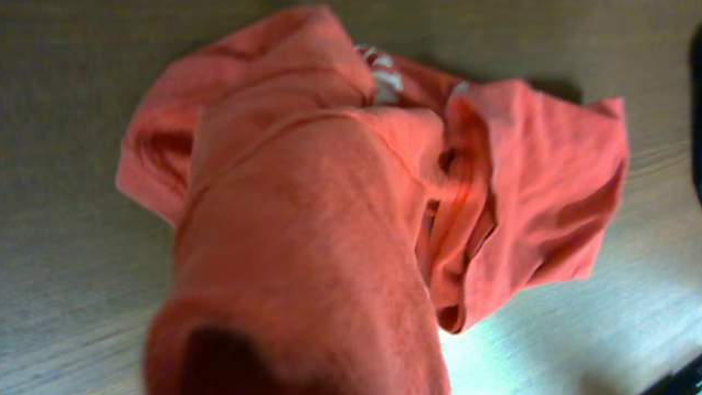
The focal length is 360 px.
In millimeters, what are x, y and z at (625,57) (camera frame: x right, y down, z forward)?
(259, -132, 334)

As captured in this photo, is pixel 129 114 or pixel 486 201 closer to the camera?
pixel 129 114

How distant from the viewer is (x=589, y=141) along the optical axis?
0.252m

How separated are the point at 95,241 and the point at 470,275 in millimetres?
216

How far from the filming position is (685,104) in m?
0.392

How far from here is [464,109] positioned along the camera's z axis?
221 millimetres

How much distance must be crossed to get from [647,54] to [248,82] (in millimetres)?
392

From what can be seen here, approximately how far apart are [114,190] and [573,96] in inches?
13.89

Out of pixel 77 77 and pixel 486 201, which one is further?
pixel 486 201

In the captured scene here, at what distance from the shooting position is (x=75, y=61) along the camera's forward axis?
166 millimetres

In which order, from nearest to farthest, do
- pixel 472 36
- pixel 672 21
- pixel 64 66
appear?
pixel 64 66 < pixel 472 36 < pixel 672 21

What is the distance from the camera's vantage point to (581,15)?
0.984 ft

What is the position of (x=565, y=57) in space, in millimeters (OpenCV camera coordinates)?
(182, -118, 300)

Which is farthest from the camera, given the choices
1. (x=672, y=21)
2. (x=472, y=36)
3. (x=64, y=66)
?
(x=672, y=21)

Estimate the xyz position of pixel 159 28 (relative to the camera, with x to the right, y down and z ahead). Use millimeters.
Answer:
(-95, -84, 177)

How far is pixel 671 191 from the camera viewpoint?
0.411 meters

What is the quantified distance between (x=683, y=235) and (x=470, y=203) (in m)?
0.408

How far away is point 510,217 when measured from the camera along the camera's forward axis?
240mm

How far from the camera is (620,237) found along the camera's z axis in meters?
0.383

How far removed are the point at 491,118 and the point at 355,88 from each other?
9.0 centimetres

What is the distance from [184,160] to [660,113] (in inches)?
18.11

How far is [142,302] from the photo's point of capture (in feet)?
0.643

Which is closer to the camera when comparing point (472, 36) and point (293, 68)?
point (293, 68)
